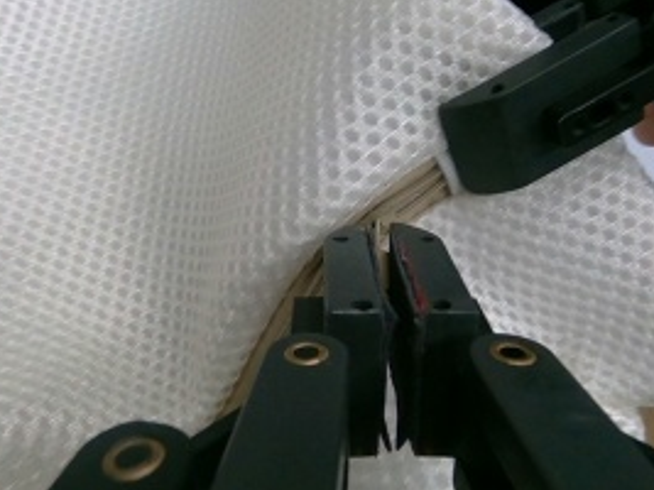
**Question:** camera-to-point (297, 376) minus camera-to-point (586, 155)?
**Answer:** -69 mm

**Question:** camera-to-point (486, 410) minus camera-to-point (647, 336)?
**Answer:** -81 mm

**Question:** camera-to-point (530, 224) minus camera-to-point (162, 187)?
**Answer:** -30 mm

